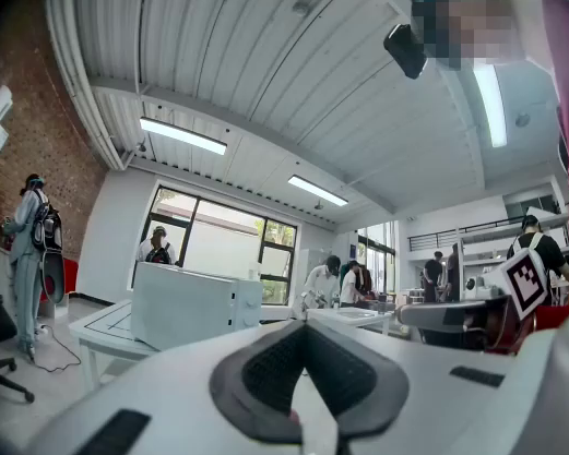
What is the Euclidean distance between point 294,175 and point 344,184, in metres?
Around 0.841 metres.

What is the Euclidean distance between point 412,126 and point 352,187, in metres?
Around 1.275 metres.

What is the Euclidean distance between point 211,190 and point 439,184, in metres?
Around 4.404 metres.

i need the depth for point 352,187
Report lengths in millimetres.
The camera is 2546 millimetres from point 352,187.

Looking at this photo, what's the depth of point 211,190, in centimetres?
Around 333.1 centimetres.

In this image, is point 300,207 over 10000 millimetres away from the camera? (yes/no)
No

